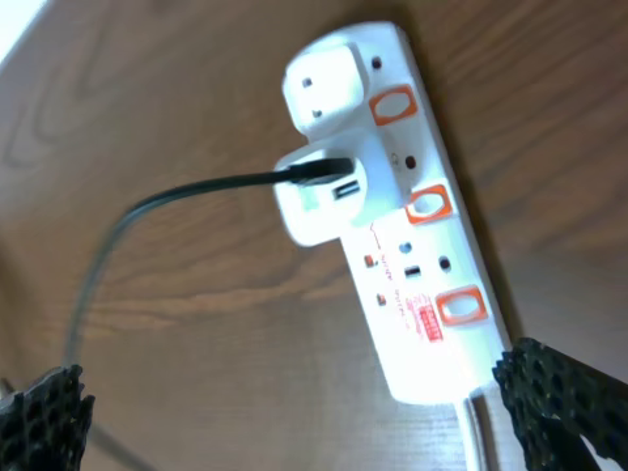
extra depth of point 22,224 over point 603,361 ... 29.3cm
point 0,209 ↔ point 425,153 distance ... 57.8cm
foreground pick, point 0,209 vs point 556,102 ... point 556,102
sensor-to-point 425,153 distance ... 22.2cm
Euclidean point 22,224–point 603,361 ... 59.5cm
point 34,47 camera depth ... 43.4cm
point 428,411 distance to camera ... 26.6cm
